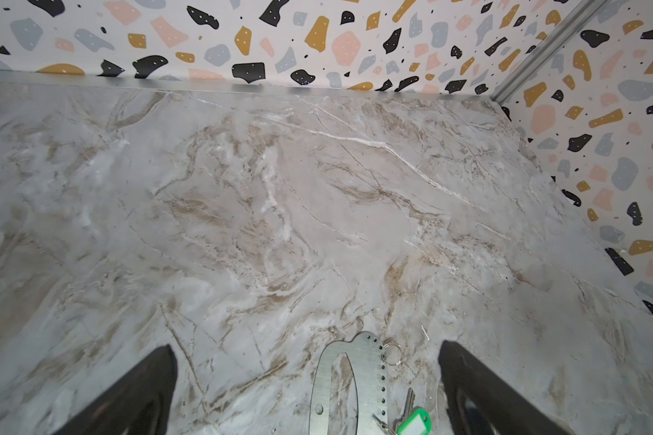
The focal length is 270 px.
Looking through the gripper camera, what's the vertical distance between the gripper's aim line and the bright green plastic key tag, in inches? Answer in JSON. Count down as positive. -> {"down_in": 9.1}
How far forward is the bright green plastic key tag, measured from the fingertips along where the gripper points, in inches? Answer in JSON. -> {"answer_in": 3.7}
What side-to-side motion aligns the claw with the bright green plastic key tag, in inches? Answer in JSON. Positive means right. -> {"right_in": 4.7}
